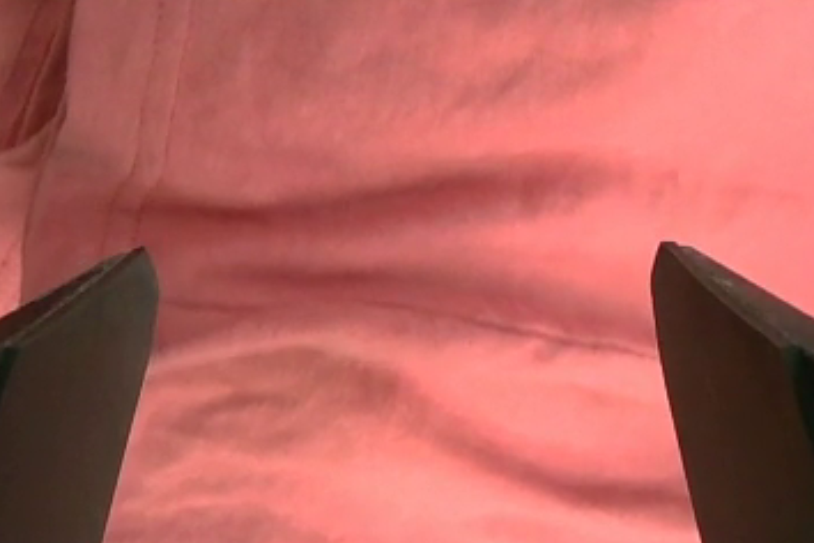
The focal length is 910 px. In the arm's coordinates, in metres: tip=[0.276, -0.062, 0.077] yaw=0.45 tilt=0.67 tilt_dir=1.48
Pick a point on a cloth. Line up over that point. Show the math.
Cloth: pixel (348, 17)
Spot straight below the gripper: (312, 174)
Gap right in the picture: about 0.010 m
Gap up in the picture: about 0.033 m
Picture right, in the arm's axes = (cos(yaw), sin(yaw)) = (cos(0.45), sin(0.45)) = (0.900, 0.435)
Picture up, in the arm's axes = (-sin(yaw), cos(yaw)) = (-0.435, 0.900)
Move = gap right * picture right + gap up * picture up = 0.010 * (0.900, 0.435) + 0.033 * (-0.435, 0.900) = (-0.005, 0.034) m
New position = tip + move = (0.276, -0.062) + (-0.005, 0.034) = (0.271, -0.028) m
Distance to move = sqrt((-0.005)^2 + 0.034^2) = 0.034 m
Already lined up (within 0.02 m)? 0.034 >= 0.02, so no
